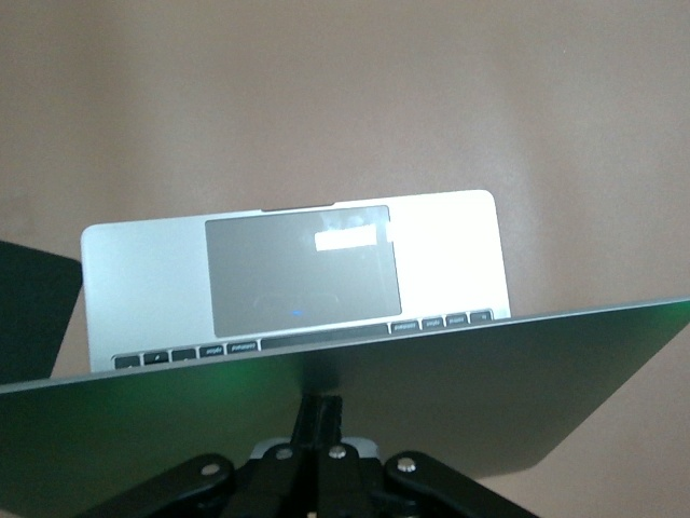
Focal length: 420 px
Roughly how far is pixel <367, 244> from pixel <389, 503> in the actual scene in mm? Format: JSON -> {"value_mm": 219}
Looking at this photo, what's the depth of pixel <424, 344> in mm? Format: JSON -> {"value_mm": 147}
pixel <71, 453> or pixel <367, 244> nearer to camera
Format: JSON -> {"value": "pixel <71, 453>"}
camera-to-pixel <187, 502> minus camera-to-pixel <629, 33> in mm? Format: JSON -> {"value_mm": -263}
